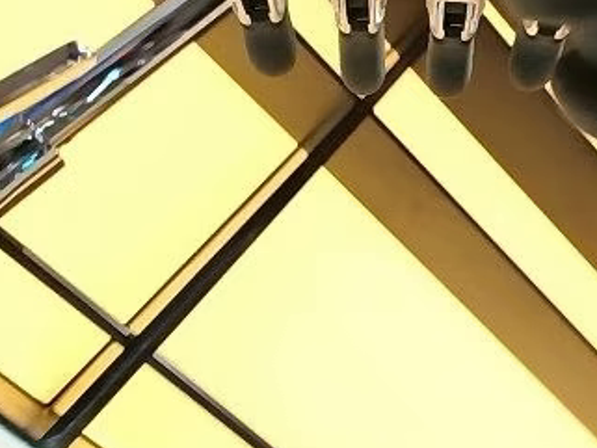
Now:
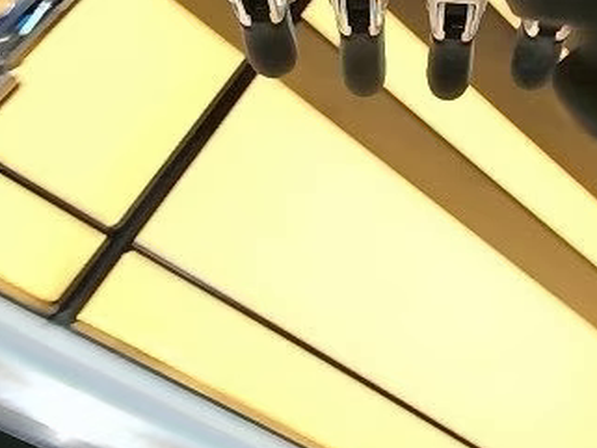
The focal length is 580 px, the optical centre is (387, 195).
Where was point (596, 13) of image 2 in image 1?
on the gripper
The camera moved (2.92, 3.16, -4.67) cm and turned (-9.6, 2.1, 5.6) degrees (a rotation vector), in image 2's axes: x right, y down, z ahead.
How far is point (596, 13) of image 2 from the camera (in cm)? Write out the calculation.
In image 1: it moves with the camera, so can't triangulate
Depth by eye ≈ 6.1 cm
